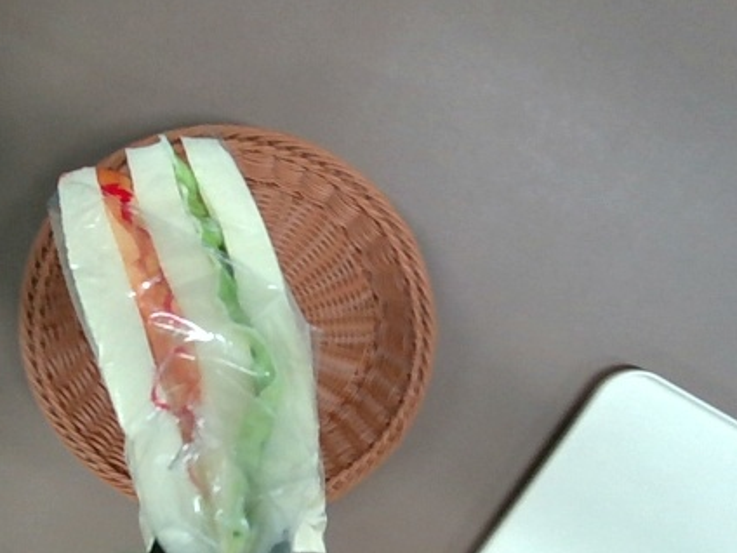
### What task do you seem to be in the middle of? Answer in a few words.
Moving a sandwich to or from a basket

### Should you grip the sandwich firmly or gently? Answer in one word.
Gently

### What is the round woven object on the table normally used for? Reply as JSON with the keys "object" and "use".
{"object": "wicker basket", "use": "holding or serving food and other small items"}

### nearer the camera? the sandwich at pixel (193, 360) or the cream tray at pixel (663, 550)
The sandwich, it seems.

